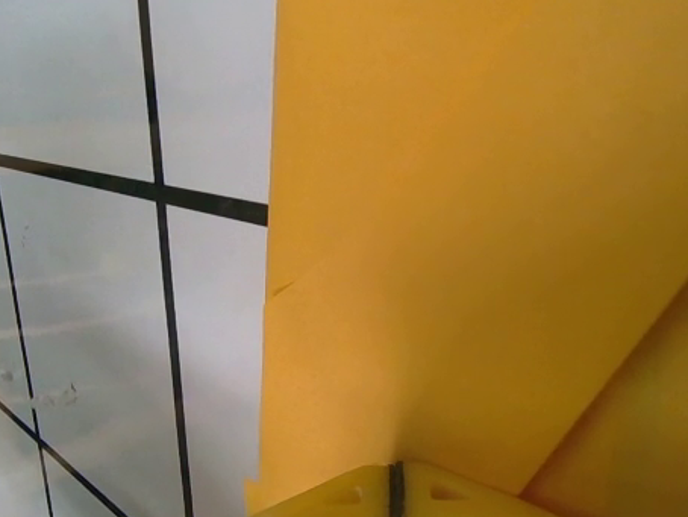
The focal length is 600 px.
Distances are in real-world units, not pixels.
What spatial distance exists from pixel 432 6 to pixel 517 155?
21 millimetres

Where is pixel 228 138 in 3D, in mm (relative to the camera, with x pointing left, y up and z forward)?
(20, 21, 108)

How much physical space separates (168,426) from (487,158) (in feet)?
0.36

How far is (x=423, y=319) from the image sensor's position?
0.08 meters

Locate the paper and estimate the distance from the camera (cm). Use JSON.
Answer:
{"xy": [506, 178], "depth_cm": 6.9}

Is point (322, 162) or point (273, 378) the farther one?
point (273, 378)

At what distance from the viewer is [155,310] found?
140 millimetres

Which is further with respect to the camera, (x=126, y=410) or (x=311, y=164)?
(x=126, y=410)

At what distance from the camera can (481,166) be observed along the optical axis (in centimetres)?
7.1

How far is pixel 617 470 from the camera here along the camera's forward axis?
0.07m

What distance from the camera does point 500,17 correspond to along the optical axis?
6.6 centimetres

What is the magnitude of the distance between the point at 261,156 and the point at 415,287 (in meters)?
0.04

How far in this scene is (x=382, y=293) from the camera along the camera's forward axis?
0.09m

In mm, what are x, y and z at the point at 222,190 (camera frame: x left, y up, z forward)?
(22, 12, 112)

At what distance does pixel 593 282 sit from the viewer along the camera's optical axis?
2.53 inches

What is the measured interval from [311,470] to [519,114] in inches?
2.80

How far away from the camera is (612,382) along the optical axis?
66mm

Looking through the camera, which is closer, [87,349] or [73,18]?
[73,18]
